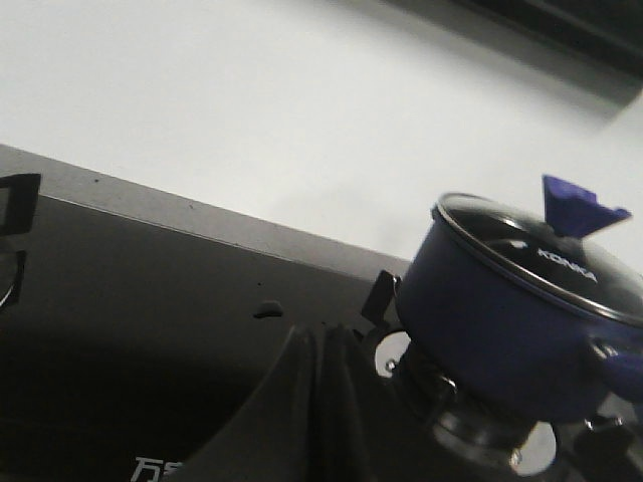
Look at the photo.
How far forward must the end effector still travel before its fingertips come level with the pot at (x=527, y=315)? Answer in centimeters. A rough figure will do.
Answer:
Measured along the approach axis, the fingertips are short of the pot at (x=527, y=315) by 15 centimeters.
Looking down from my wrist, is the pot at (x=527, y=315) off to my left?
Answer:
no
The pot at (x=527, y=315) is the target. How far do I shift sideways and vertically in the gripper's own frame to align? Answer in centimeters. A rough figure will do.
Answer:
In gripper coordinates, pointing the fingers straight at the pot at (x=527, y=315) calls for a shift of 12 centimeters right and 8 centimeters down.
